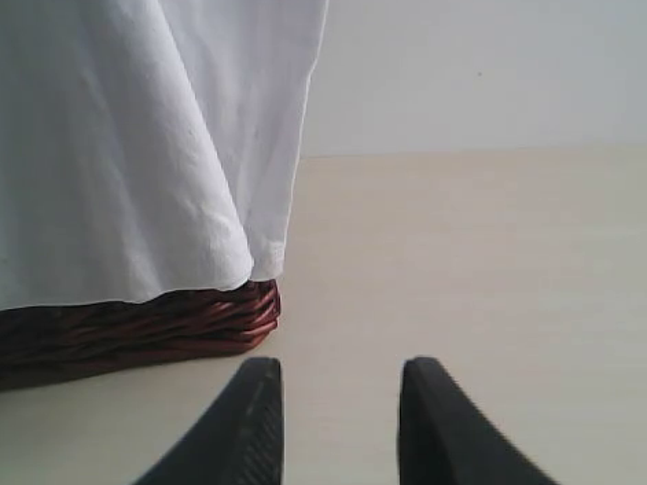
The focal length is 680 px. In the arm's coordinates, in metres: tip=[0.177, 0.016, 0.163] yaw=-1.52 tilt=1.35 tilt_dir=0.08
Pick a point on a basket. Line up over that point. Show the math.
Basket: at (95, 329)
Spot straight below the gripper: below the picture
Error right in the picture ~ -0.159 m
Error up in the picture ~ 0.223 m
Picture right, in the arm's axes = (cos(yaw), sin(yaw)) = (cos(-1.52), sin(-1.52)) = (0.051, -0.999)
Picture up, in the arm's axes = (-sin(yaw), cos(yaw)) = (0.999, 0.051)
Move = error right * picture right + error up * picture up = -0.159 * (0.051, -0.999) + 0.223 * (0.999, 0.051) = (0.215, 0.170) m
Target = tip + move = (0.177, 0.016) + (0.215, 0.170) = (0.392, 0.186) m
Distance to move = sqrt(0.215**2 + 0.170**2) = 0.274 m
Lined up before moving (within 0.02 m)? 0.274 >= 0.02, so no
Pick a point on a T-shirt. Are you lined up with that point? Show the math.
T-shirt: at (80, 106)
Spot straight below the gripper: below the picture
Error right in the picture ~ -0.106 m
Error up in the picture ~ 0.176 m
Picture right, in the arm's axes = (cos(yaw), sin(yaw)) = (cos(-1.52), sin(-1.52)) = (0.051, -0.999)
Picture up, in the arm's axes = (-sin(yaw), cos(yaw)) = (0.999, 0.051)
Move = error right * picture right + error up * picture up = -0.106 * (0.051, -0.999) + 0.176 * (0.999, 0.051) = (0.170, 0.115) m
Target = tip + move = (0.177, 0.016) + (0.170, 0.115) = (0.347, 0.131) m
Distance to move = sqrt(0.170**2 + 0.115**2) = 0.205 m
Lined up (within 0.02 m)? 0.205 >= 0.02, so no
